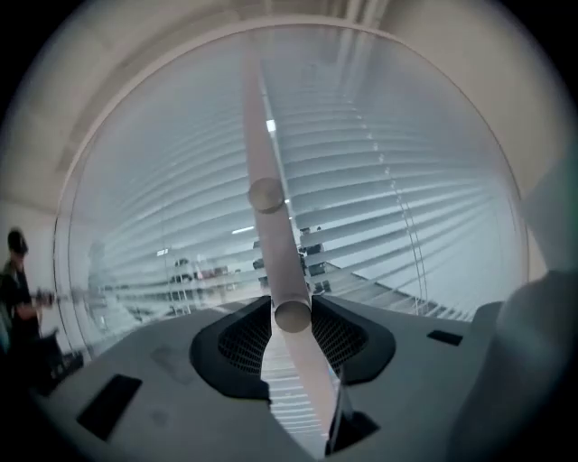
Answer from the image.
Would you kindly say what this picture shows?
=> It shows a wide-angle view from a gripper with dark ridged fingers, facing a window with white slatted blinds, with a pale strip bearing two round discs running down the middle.
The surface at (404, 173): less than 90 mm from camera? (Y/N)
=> N
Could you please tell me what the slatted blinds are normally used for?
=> They are normally used to control how much light comes through a window and to give privacy.
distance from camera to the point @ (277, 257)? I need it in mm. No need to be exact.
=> 126 mm
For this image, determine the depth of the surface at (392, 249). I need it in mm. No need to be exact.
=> 146 mm
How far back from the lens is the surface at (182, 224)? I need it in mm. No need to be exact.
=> 161 mm
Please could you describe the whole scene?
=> The view is a round, fisheye-like image with dark corners, taken indoors in front of white horizontal blinds. Two black, ridged gripper fingers are at the lower middle, and a pale pinkish strip with two round discs runs down the centre. A person in dark clothing is at the left edge, and pale walls and ceiling surround the window.
